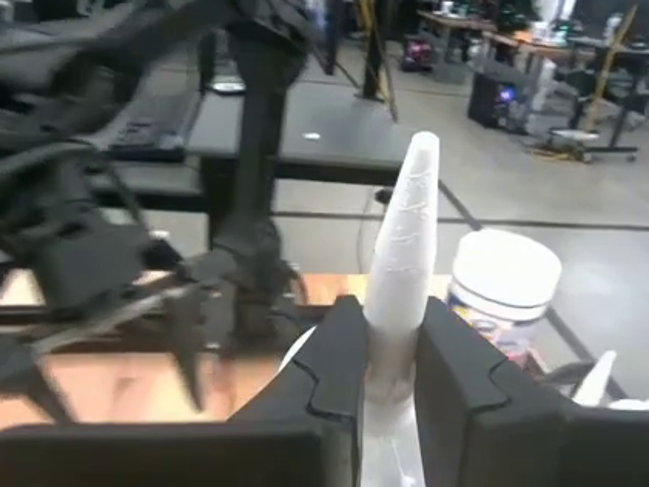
(1) Along the viewing direction, how far away is pixel (597, 349) in cm? Tell me briefly.
Solution: Estimated at 216.3cm.
(2) Pixel (13, 40) is how far from the camera in cm? Tell me briefly.
Solution: 31.1cm from the camera.
(3) pixel (441, 395) or pixel (564, 170) nearer to camera
Tell me briefly.
Solution: It's pixel (441, 395).
(4) Of the two, pixel (506, 261) and pixel (470, 196), which one is farther back? Tell me briefly.
Solution: That's pixel (470, 196).
(5) How far away does pixel (144, 33) sit from the point where this was shot in cm? Tell me briefly.
Solution: About 35.1cm from the camera.
(6) How distant is pixel (564, 170) from pixel (506, 261) in cm? Tell me briefly.
Solution: Looks like 416.0cm.
